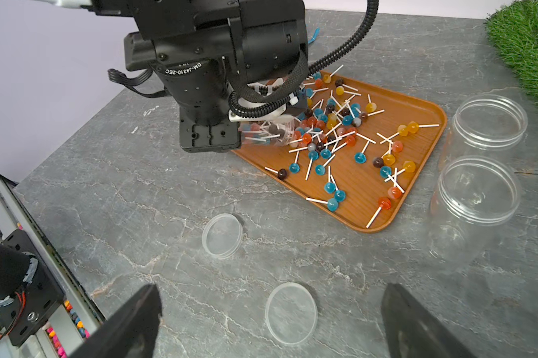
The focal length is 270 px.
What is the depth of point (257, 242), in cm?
35.3
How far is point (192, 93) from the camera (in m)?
0.214
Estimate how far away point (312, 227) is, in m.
0.345
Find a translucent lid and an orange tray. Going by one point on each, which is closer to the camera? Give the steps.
Translucent lid: pixel (292, 309), depth ≈ 29.5 cm
Orange tray: pixel (358, 178), depth ≈ 36.6 cm
Depths: 29.5 < 36.6
Answer: translucent lid
